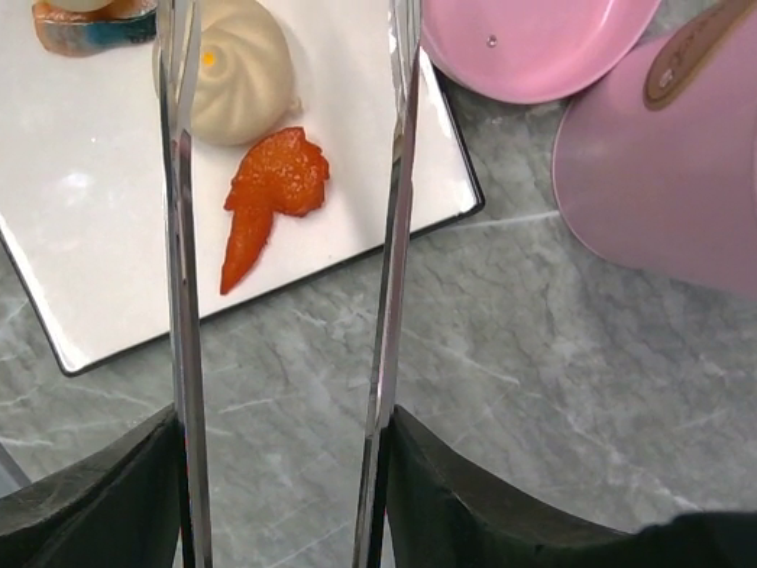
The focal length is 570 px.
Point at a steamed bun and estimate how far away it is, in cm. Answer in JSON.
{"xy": [243, 65], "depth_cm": 22.2}
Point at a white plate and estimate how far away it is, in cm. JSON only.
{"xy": [49, 203], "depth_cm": 26.8}
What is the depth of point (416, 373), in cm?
29.9
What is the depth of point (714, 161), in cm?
15.5
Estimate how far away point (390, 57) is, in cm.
24.3
